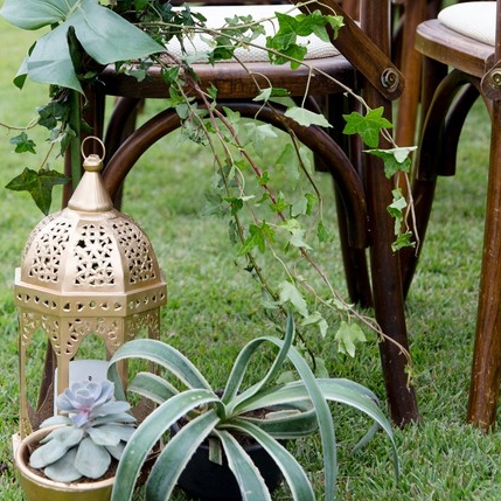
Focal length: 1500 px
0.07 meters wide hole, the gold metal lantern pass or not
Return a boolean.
false
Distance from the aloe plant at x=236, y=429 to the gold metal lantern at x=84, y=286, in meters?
0.23
